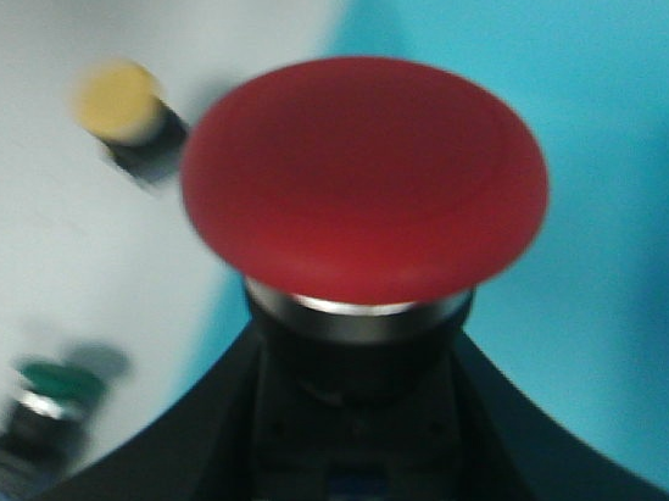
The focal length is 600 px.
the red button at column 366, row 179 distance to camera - 6.4 cm.
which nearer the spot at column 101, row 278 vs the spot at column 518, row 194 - The spot at column 518, row 194.
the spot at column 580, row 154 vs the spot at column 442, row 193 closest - The spot at column 442, row 193.
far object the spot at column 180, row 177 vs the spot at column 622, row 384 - The spot at column 622, row 384.
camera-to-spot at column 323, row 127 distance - 7.0 cm.
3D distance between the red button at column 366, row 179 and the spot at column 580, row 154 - 28.6 cm.
